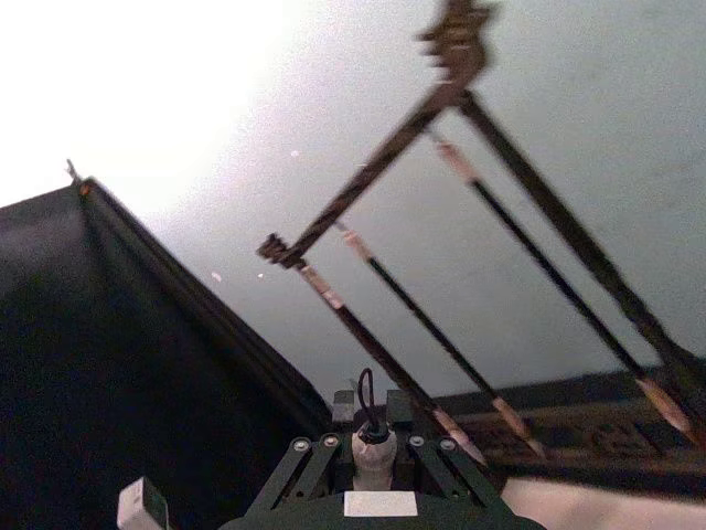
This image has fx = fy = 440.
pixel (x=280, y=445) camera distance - 102.9 centimeters
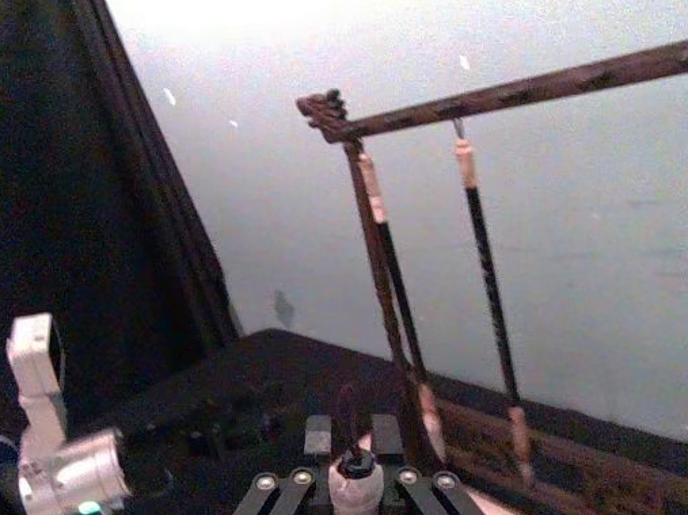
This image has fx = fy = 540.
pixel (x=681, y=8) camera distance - 35.1 centimeters
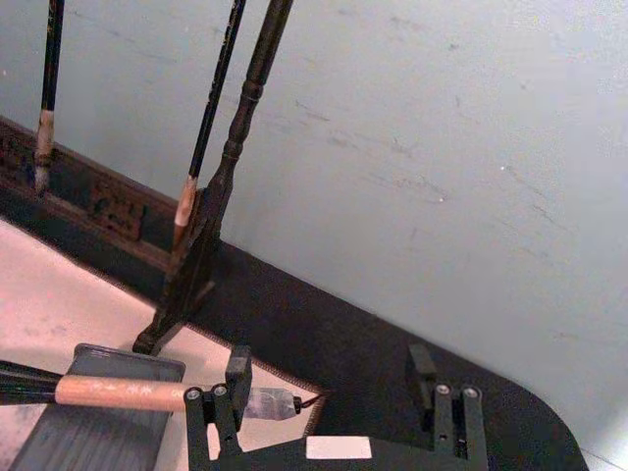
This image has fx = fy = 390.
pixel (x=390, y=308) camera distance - 44.7 centimeters
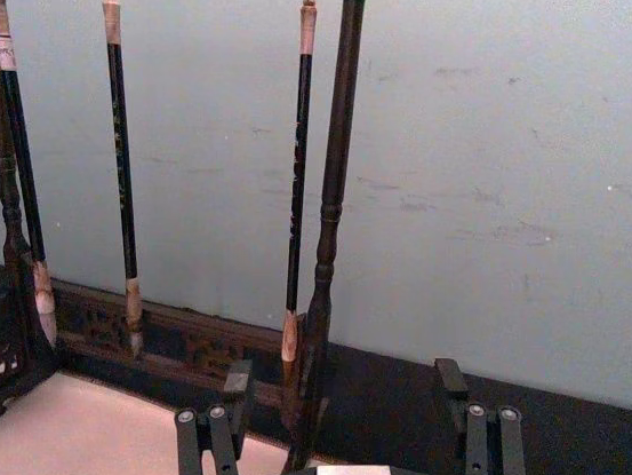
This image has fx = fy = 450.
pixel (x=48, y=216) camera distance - 56.2 centimeters
